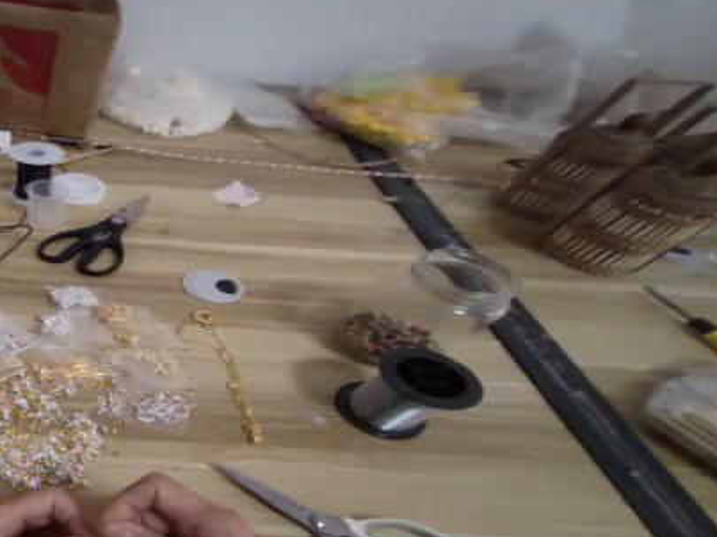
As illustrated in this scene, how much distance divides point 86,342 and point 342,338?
226mm

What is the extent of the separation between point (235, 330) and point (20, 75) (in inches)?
19.07

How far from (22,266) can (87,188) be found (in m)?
0.188

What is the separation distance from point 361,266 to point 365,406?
0.240 metres

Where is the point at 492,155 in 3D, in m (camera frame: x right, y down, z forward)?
(0.157, -0.202, 1.040)

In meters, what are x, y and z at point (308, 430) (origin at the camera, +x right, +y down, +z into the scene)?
(-0.024, 0.157, 0.444)

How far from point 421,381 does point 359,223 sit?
0.346m

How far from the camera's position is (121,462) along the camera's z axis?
34.1 centimetres

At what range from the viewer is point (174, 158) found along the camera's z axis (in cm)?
74.5

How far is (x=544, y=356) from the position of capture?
2.107ft

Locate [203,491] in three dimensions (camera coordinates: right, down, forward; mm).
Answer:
(-81, 191, 353)

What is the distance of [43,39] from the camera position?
603 millimetres

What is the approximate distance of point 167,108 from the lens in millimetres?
824

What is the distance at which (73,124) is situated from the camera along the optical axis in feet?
2.274

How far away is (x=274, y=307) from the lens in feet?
1.835

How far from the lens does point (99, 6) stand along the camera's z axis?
710mm

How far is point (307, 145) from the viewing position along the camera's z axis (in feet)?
2.960
